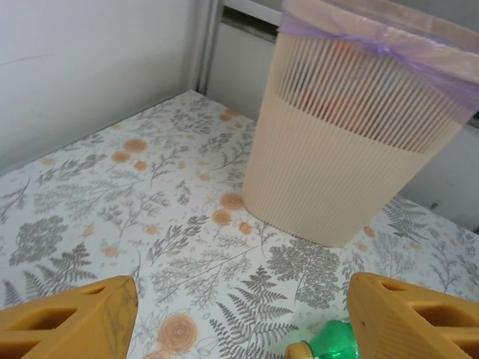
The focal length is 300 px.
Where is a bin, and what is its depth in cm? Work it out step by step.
Location: (352, 142)
Edges: (262, 102), (447, 142)
Apparent size = sqrt((447 - 262)**2 + (142 - 102)**2) = 189 px
Real size ~ 20.5 cm
Depth = focal length * real size / apparent size = 300 * 20.5 / 189 = 32.5 cm
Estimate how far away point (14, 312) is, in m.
0.069
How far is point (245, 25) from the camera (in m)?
0.707
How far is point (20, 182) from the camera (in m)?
0.408
